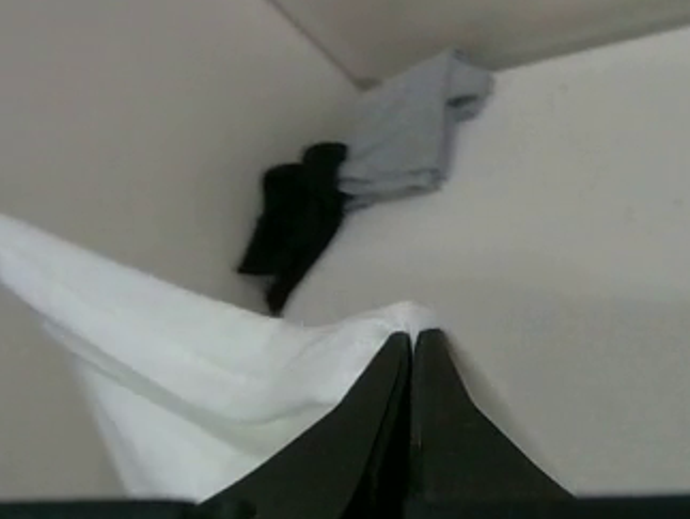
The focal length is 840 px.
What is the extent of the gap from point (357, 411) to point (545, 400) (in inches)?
22.42

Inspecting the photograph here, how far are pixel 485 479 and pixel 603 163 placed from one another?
0.69 meters

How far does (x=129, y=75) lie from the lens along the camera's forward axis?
3.064 feet

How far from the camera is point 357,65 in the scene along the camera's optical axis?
1.10 meters

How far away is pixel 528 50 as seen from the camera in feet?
2.95

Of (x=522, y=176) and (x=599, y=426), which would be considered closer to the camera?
(x=599, y=426)

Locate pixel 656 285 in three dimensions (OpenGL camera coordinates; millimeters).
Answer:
(240, -20, -626)

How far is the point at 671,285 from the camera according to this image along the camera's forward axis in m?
0.61

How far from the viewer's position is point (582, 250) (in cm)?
69.6

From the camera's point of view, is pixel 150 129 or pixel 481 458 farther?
pixel 150 129

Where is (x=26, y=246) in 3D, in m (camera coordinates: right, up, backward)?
(-0.141, 0.006, -0.394)

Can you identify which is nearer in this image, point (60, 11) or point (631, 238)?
point (631, 238)

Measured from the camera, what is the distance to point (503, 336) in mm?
713

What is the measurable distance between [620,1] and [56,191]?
0.59m

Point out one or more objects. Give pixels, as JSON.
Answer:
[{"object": "clothes", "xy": [195, 362]}]

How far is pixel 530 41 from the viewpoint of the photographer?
0.90 metres

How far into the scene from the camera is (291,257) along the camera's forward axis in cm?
97.5

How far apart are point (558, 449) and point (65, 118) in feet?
1.94
